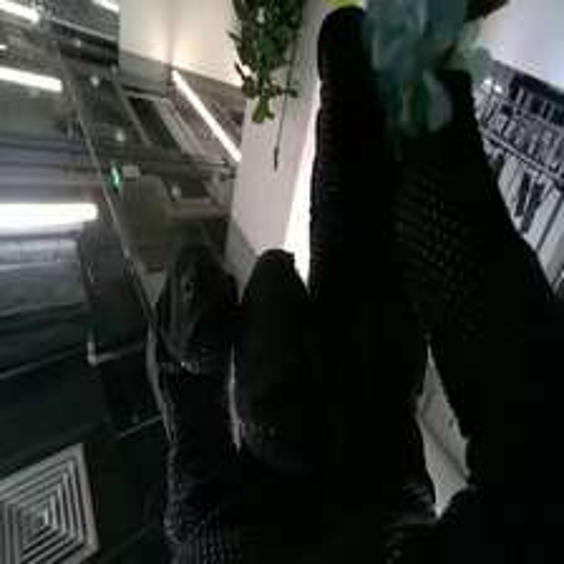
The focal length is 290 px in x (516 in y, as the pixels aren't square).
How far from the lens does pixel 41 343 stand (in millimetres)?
2226

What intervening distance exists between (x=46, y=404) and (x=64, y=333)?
0.397 meters

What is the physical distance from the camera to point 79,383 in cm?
219.8

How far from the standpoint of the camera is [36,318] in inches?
90.62

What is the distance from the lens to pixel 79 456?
1.967 metres

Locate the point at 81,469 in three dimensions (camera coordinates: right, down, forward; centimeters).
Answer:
(-139.4, 73.1, 193.9)

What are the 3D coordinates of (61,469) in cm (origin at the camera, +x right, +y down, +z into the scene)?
(-149.6, 71.4, 189.4)

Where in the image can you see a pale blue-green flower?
[424,56]

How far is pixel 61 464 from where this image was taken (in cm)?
190.8

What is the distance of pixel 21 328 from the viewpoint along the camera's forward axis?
222.4cm

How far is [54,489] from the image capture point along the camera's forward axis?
183.0cm

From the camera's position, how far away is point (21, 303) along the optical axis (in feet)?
7.593

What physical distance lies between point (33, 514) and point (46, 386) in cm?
56.1
